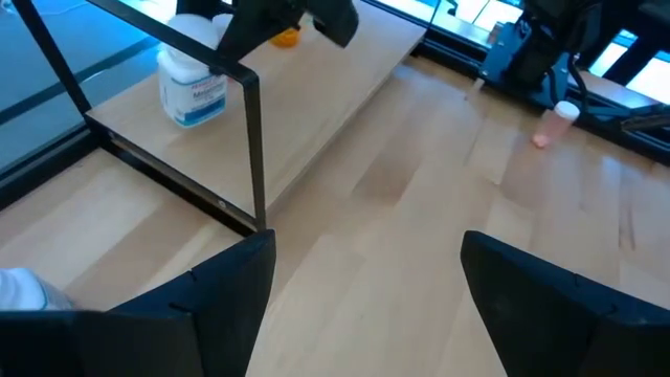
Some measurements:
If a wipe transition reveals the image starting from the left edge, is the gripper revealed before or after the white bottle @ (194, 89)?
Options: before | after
after
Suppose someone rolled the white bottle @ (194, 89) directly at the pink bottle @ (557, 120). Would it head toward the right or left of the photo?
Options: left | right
right
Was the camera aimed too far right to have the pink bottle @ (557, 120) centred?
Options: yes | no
no
